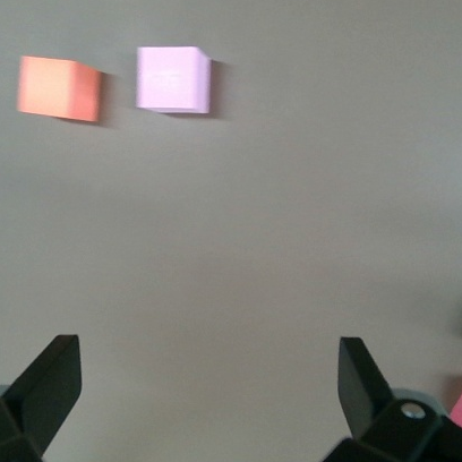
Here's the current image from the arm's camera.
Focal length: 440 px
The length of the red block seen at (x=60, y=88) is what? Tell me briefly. It's about 3.4 inches long.
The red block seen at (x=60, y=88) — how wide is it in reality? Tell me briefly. I'd say 2.4 inches.
